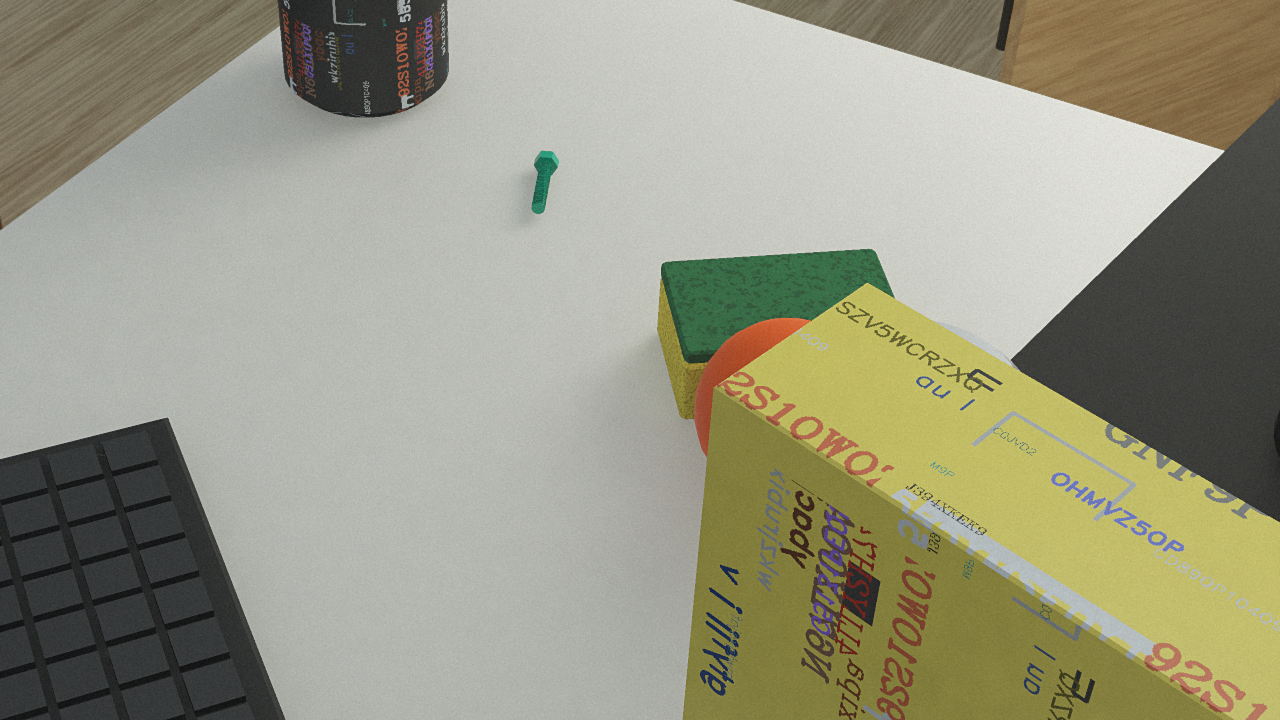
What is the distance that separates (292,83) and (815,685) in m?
0.51

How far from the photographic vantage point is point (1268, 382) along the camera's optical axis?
29.60 inches

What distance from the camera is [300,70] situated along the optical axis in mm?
854

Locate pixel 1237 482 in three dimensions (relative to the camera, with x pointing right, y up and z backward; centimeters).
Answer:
(22.3, -4.6, -70.7)

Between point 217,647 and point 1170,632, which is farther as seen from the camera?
point 217,647

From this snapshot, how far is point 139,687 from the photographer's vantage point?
59.0 cm

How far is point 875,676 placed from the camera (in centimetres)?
42.9

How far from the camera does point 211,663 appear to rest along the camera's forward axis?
0.60 metres

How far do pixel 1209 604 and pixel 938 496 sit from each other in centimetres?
5.8

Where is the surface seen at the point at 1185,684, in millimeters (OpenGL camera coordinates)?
(104, -62, -363)

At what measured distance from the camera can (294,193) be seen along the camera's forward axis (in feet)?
2.69

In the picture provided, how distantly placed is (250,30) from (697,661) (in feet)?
7.27

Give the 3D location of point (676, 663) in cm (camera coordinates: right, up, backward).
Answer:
(1.2, -10.1, -63.0)

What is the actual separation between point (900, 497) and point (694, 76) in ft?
1.75

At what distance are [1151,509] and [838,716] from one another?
9.4 centimetres

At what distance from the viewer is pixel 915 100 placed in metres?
0.90

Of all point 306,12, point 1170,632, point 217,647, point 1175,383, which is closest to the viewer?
point 1170,632

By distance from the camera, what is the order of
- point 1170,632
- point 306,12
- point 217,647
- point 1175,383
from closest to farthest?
point 1170,632
point 217,647
point 1175,383
point 306,12

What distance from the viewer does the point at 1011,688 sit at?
15.65 inches

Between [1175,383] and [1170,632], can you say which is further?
[1175,383]

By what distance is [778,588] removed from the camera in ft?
1.45

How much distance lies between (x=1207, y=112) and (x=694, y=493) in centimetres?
121.8
